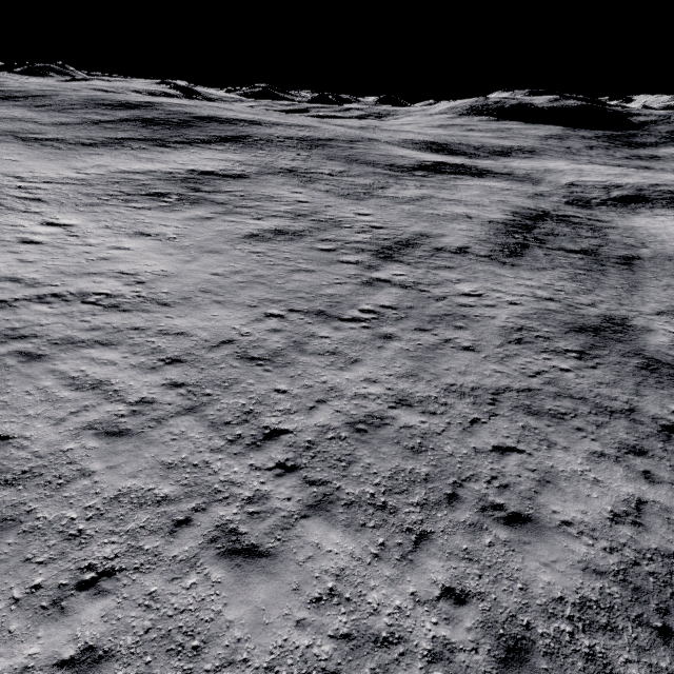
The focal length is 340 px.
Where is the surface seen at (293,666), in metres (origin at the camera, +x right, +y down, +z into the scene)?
(-0.66, 4.99, 5.11)

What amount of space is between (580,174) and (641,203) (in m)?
13.4

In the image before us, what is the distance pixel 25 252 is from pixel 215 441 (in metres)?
14.5

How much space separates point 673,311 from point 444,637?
21334mm

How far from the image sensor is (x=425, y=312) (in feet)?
49.4

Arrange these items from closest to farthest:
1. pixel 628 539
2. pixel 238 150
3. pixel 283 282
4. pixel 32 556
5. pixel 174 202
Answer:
pixel 32 556 < pixel 628 539 < pixel 283 282 < pixel 174 202 < pixel 238 150

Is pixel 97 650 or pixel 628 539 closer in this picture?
pixel 97 650

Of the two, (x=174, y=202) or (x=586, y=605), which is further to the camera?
(x=174, y=202)

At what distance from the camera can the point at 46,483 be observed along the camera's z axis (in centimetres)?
665

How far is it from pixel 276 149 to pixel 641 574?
53.0 meters

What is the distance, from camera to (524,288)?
1817cm

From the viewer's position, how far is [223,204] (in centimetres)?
2584

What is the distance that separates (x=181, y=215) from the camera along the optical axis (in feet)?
74.8

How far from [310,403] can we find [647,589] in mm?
8209

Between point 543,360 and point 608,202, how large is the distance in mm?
37139

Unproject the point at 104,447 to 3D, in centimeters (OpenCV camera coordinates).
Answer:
(-519, 246, 753)

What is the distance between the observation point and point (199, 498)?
22.8 ft

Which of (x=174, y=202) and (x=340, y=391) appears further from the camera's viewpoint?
(x=174, y=202)

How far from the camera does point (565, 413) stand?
10.7 meters

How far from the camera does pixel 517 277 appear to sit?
63.3ft

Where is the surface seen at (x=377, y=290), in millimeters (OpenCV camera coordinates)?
(1972, -2279, 16391)

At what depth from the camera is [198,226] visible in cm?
2127

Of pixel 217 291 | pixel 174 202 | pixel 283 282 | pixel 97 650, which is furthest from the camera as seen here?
pixel 174 202
